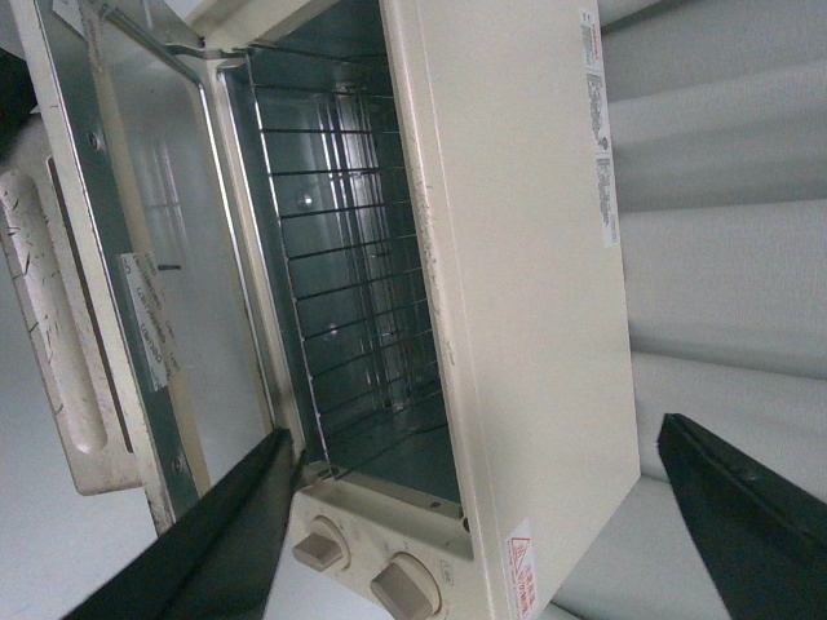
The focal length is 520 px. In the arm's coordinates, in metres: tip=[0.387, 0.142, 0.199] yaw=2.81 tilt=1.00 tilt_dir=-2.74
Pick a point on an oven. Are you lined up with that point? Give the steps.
Oven: at (517, 258)
Going straight down, the gripper lands at: (159, 390)
Offset right in the picture ≈ 0.144 m
Offset up in the picture ≈ 0.063 m
Picture right, in the arm's axes = (cos(yaw), sin(yaw)) = (cos(2.81), sin(2.81)) = (-0.946, 0.326)
Picture up, in the arm's axes = (-sin(yaw), cos(yaw)) = (-0.326, -0.946)
Move = offset right × picture right + offset up × picture up = 0.144 × (-0.946, 0.326) + 0.063 × (-0.326, -0.946) = (-0.157, -0.013) m
Goal = tip + move = (0.387, 0.142) + (-0.157, -0.013) = (0.230, 0.129) m
Length of the move = √((-0.157)² + (-0.013)²) = 0.158 m
Lined up (within 0.02 m)? 0.158 ≥ 0.02, so no
